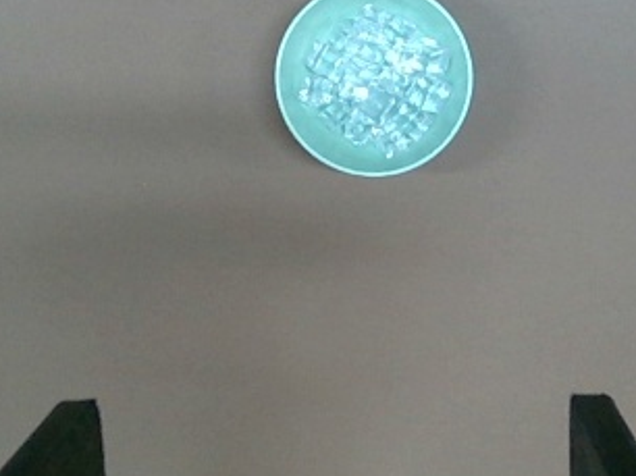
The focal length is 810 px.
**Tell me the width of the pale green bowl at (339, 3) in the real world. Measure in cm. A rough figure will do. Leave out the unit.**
14

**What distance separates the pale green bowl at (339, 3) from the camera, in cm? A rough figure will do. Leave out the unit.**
56

